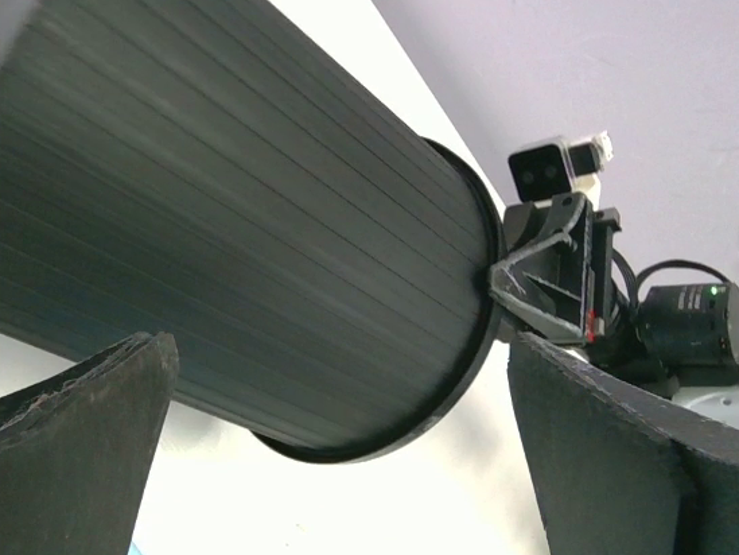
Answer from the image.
**Question:** Estimate how far from the lens the container seen at 167,198 is.
**Answer:** around 8.4 in

**Question:** Distance of the spot at pixel 419,325 from the lens?
**Answer:** around 12.2 in

**Question:** What distance is the spot at pixel 119,171 from the camera at?
**Answer:** around 7.8 in

**Question:** By how much does the camera's distance to the spot at pixel 547,340 exceed its distance to the spot at pixel 82,496?
**Answer:** around 10.6 in

**Question:** Find the distance between the spot at pixel 119,171 and the container seen at 167,198.
**Answer:** around 0.8 in

**Question:** What depth would a depth sensor at the camera report for the spot at pixel 160,283?
**Answer:** around 9.0 in

**Question:** At what distance from the camera does the spot at pixel 707,394 appear?
**Answer:** around 16.3 in

**Question:** 30 in: is the spot at pixel 447,509 farther than that from the camera? (yes/no)
**Answer:** no

